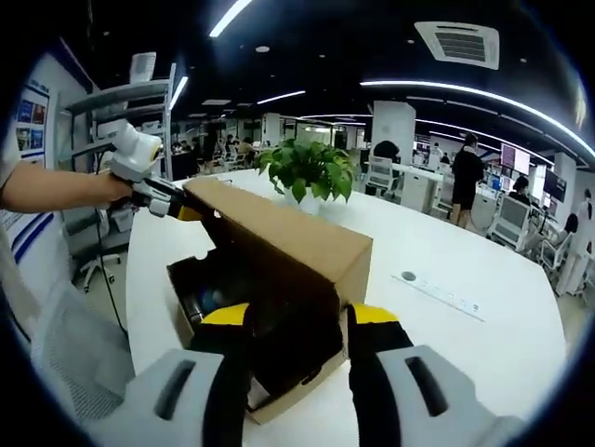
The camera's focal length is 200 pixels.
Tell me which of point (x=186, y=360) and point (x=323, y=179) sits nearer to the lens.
point (x=186, y=360)
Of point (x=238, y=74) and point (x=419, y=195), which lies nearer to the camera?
point (x=419, y=195)
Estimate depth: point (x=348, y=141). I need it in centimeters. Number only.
558
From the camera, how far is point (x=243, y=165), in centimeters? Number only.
565
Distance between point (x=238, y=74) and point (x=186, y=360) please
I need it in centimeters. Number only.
499
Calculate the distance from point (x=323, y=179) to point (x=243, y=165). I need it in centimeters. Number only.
553
